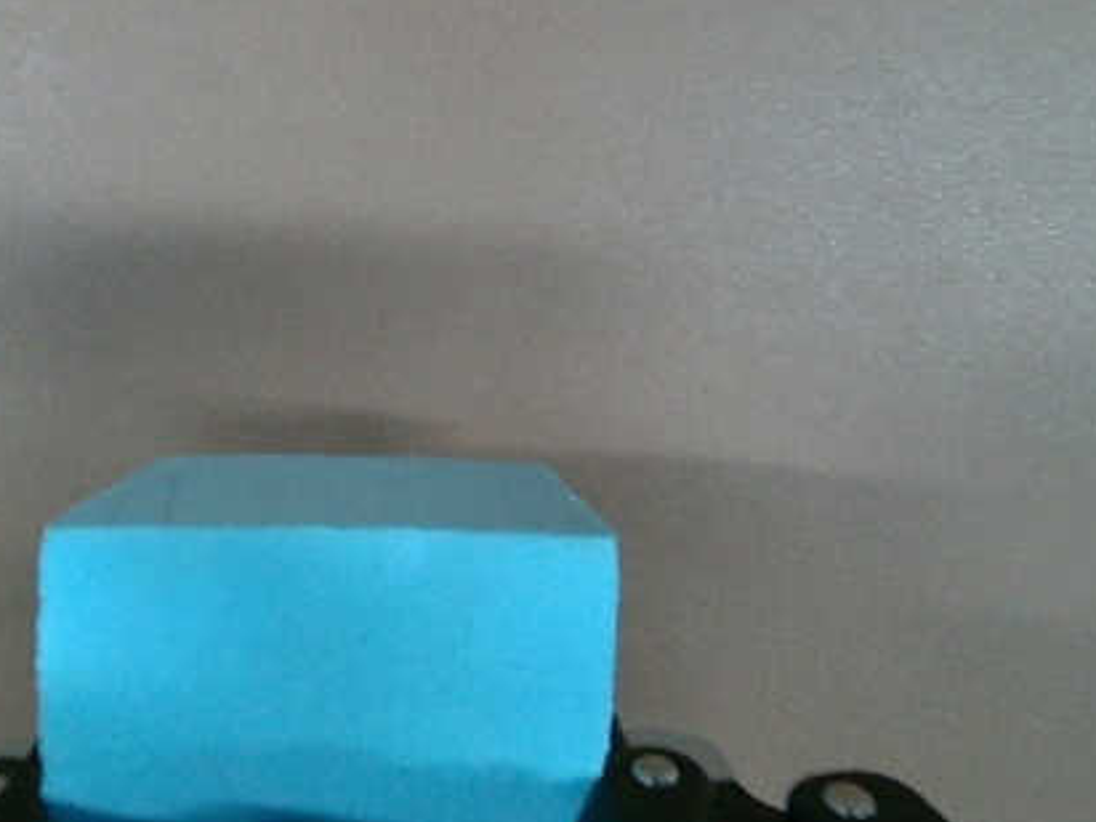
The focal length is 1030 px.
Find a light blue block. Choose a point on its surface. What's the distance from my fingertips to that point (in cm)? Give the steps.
Where the fingertips would meet: pixel (347, 666), depth ≈ 16.4 cm
Light blue block: pixel (331, 671), depth ≈ 10.8 cm
Forward = object depth − fingertip depth = 10.8 − 16.4 = -5.6 cm
Right of the fingertips ≈ 0.2 cm
Down from the fingertips ≈ -2.0 cm
Distance = √(forward² + right² + down²) = √((-5.6)² + 0.2² + (-2.0)²) = 5.9 cm
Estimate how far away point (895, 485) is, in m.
0.21
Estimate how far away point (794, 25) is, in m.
0.21
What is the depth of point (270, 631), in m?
0.11
